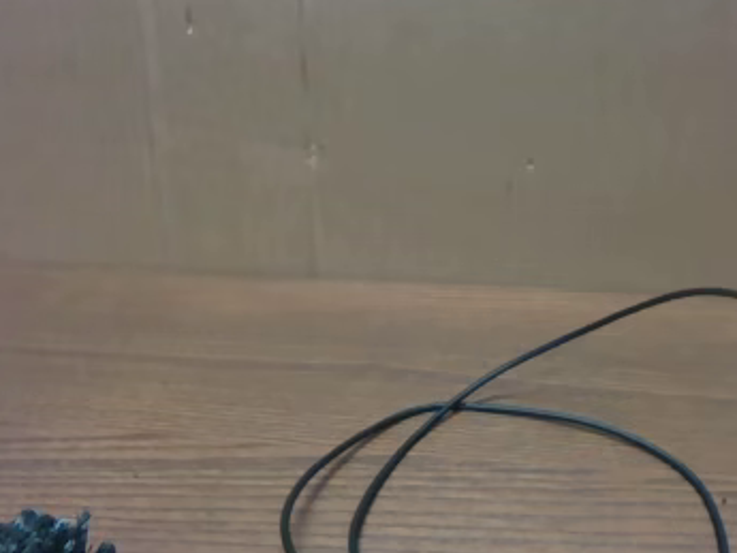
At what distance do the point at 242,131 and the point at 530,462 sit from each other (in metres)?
0.39

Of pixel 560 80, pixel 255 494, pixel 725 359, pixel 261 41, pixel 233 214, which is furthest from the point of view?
pixel 233 214

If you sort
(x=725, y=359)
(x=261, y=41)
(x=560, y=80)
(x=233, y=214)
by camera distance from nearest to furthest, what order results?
(x=725, y=359) → (x=560, y=80) → (x=261, y=41) → (x=233, y=214)

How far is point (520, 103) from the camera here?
1.880 feet

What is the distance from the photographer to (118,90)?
63.9cm

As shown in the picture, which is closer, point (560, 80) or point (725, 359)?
point (725, 359)

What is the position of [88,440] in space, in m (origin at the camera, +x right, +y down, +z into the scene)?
(-0.171, 0.101, 0.438)

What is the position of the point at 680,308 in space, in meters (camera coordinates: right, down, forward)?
(0.267, 0.027, 0.572)

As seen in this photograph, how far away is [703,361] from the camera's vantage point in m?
0.49

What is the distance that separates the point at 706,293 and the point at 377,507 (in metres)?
0.39

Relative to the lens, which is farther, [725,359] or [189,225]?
[189,225]

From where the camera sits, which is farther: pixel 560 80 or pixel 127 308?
pixel 127 308

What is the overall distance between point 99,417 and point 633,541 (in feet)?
1.10

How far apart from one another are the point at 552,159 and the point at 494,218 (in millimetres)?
72

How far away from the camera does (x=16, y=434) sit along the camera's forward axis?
0.45 m

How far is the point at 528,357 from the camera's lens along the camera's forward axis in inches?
19.89

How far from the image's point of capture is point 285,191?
2.110ft

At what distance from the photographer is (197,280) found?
665 mm

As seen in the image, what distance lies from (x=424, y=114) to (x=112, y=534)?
1.307ft

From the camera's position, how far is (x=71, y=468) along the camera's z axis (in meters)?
0.41

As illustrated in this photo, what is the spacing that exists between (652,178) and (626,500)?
0.31m

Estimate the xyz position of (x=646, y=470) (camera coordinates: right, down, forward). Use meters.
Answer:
(0.160, 0.112, 0.385)

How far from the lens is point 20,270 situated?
2.327ft
